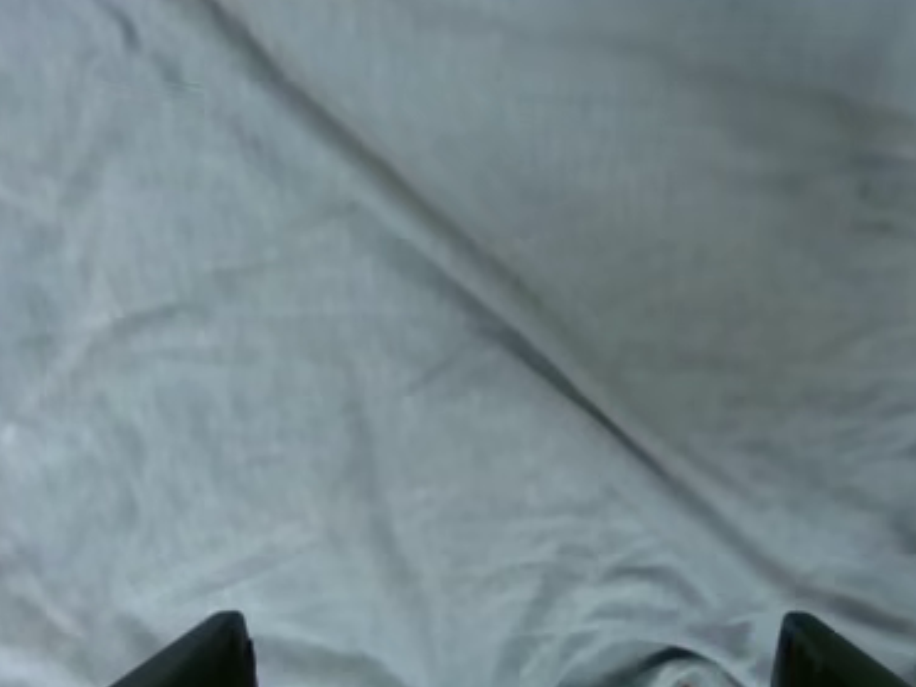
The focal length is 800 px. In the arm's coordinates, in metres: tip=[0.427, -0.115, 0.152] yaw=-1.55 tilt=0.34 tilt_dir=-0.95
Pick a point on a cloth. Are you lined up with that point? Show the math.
Cloth: at (510, 301)
Going straight down, the gripper lands at: (366, 342)
Error right in the picture ≈ 0.046 m
Error up in the picture ≈ 0.011 m
Picture right, in the arm's axes = (cos(yaw), sin(yaw)) = (cos(-1.55), sin(-1.55)) = (0.021, -1.000)
Picture up, in the arm's axes = (-sin(yaw), cos(yaw)) = (1.000, 0.021)
Move = error right × picture right + error up × picture up = 0.046 × (0.021, -1.000) + 0.011 × (1.000, 0.021) = (0.012, -0.046) m
New position = tip + move = (0.427, -0.115) + (0.012, -0.046) = (0.439, -0.161) m
Length of the move = √(0.012² + (-0.046)²) = 0.048 m
Lined up (within 0.02 m)? 0.048 ≥ 0.02, so no
